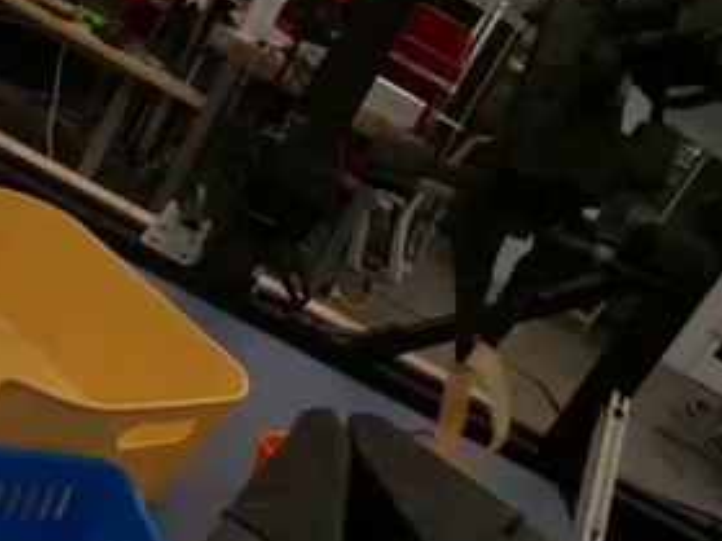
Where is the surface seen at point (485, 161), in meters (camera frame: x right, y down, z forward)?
(0.063, -0.056, 0.448)

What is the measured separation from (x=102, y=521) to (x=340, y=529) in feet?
0.934

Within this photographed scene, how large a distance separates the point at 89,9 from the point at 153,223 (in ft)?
8.385

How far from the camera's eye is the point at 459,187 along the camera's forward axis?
451 mm

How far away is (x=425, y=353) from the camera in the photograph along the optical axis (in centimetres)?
88.8

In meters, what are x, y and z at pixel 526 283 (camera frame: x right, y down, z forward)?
(0.086, 0.007, 0.451)

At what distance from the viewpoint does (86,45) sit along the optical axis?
2626 millimetres

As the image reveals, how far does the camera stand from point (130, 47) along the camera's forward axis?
287.3 centimetres

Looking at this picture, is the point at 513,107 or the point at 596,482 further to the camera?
the point at 596,482

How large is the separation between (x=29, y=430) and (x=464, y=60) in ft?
13.604

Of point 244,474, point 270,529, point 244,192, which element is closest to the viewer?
point 270,529

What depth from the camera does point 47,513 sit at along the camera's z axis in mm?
320

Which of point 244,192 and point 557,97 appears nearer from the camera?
point 557,97

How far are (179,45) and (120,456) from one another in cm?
275.1

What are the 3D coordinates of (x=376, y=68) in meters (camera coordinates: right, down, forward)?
(0.011, -0.169, 0.715)

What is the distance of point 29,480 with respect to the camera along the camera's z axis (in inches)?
12.19

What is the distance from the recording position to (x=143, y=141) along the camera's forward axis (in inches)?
128.92

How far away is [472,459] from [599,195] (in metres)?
0.377

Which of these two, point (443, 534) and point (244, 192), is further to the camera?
point (244, 192)

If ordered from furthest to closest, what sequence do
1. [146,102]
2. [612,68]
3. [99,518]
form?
[146,102] → [612,68] → [99,518]

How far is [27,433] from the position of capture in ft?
1.052

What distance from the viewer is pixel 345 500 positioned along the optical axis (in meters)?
0.080
